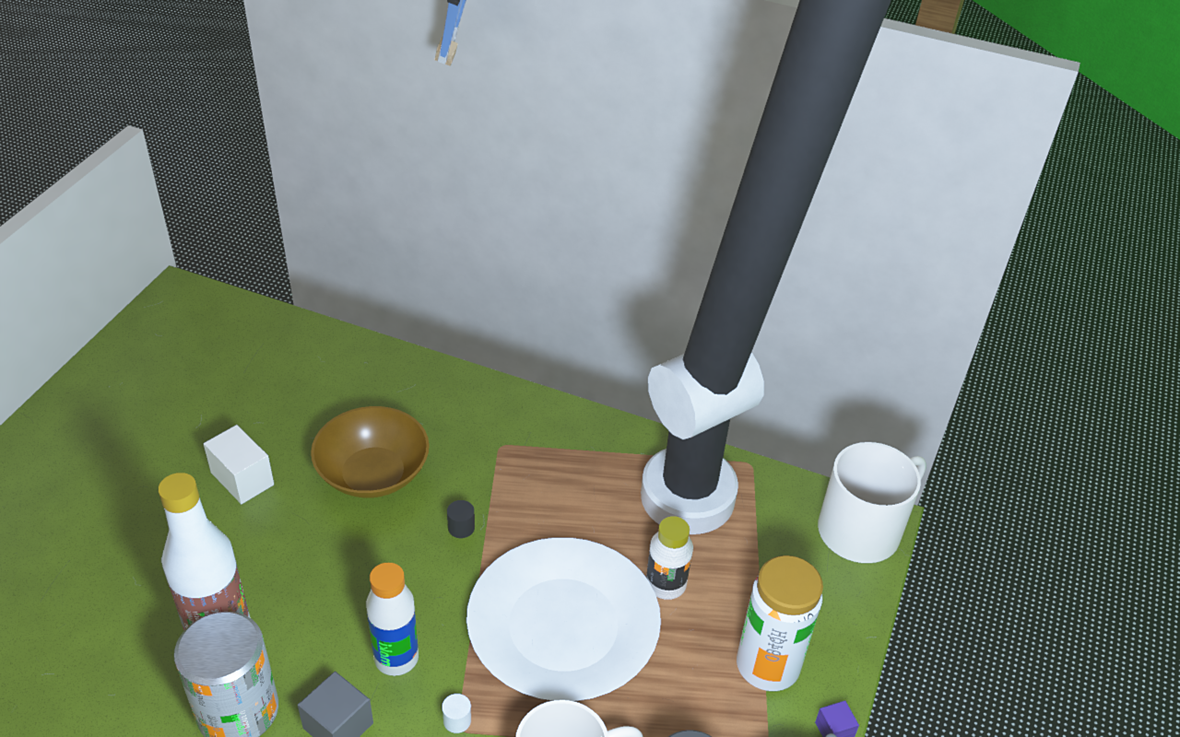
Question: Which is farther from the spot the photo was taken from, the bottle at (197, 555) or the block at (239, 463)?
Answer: the block

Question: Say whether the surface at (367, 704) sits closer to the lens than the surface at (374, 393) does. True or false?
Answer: true

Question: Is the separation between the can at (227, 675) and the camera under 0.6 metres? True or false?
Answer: false

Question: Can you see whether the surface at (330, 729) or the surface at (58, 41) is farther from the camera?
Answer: the surface at (58, 41)

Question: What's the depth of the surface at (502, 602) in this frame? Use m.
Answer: 1.20 metres

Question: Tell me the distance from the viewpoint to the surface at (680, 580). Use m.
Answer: 1.21 metres

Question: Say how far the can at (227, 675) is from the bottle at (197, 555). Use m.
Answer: 0.11 metres

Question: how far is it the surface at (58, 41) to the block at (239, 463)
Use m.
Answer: 2.76 metres

